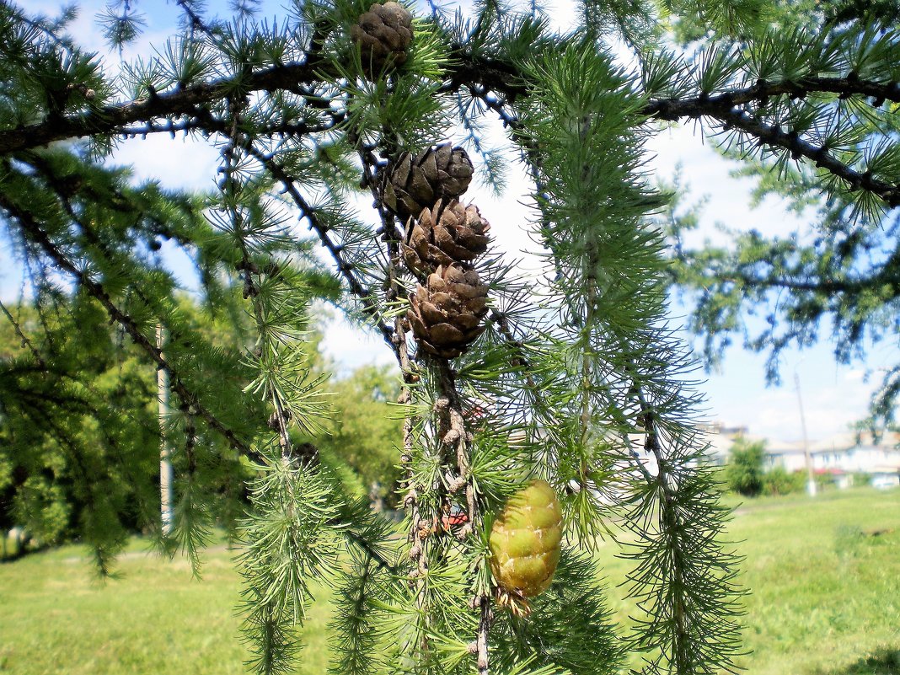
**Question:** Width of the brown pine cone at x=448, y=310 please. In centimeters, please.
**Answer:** Maybe 2.6 cm.

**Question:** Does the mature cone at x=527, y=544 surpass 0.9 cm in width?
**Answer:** yes

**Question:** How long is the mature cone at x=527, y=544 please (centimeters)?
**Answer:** Estimated 3.8 cm.

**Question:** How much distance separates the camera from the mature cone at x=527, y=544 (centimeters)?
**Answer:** Close to 26.9 cm.

